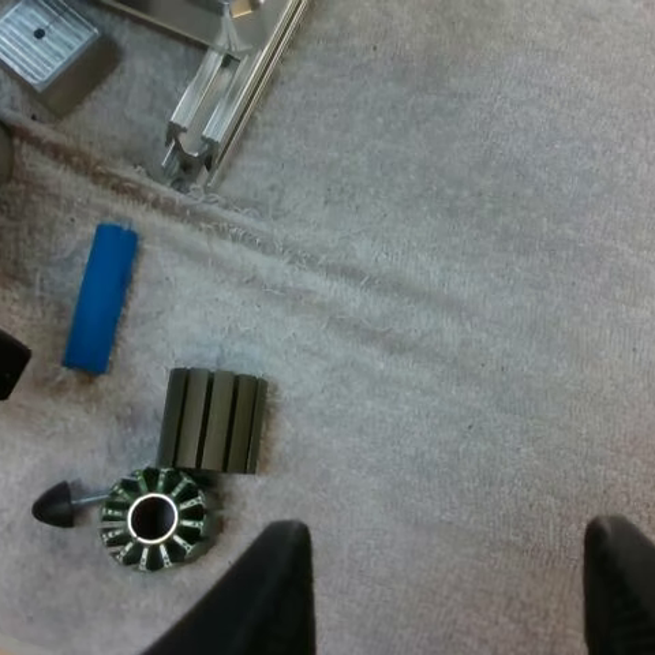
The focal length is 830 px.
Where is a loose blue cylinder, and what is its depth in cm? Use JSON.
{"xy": [100, 295], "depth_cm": 35.8}
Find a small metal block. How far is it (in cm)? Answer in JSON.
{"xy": [38, 41], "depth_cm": 36.4}
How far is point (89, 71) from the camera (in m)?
0.38
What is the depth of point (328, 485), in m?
0.36
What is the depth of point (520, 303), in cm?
38.3
